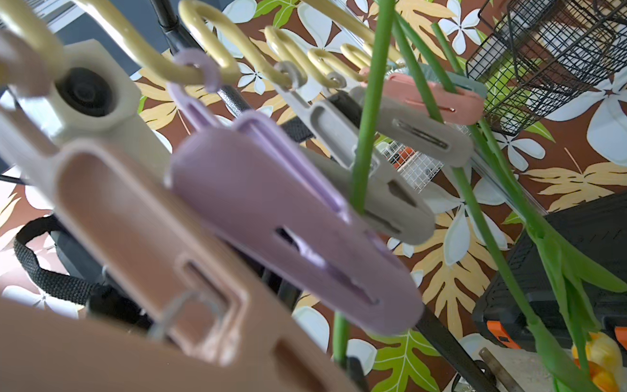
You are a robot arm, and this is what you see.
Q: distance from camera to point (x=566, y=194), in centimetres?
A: ~64.5 cm.
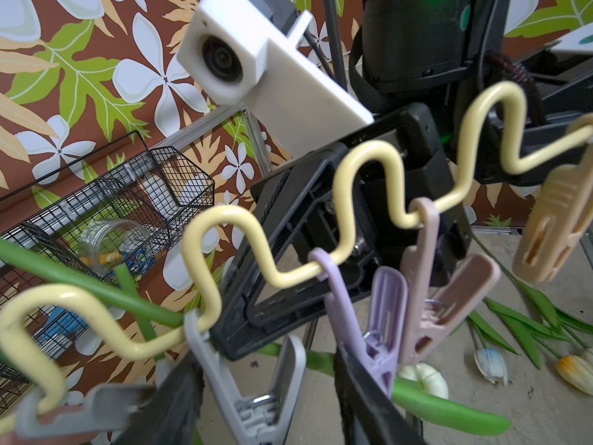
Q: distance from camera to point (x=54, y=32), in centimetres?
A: ~34.8 cm.
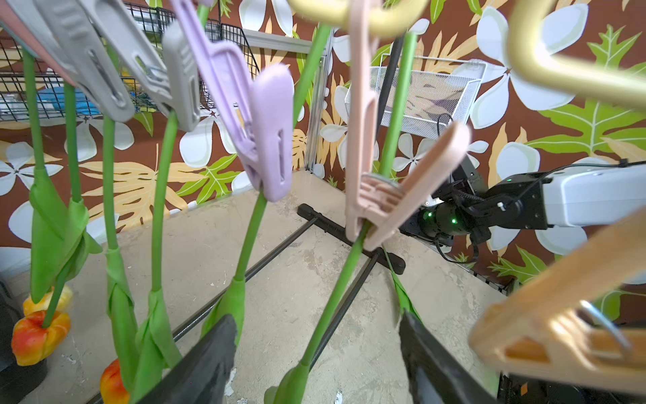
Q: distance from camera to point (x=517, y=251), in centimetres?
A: ~56.0 cm.
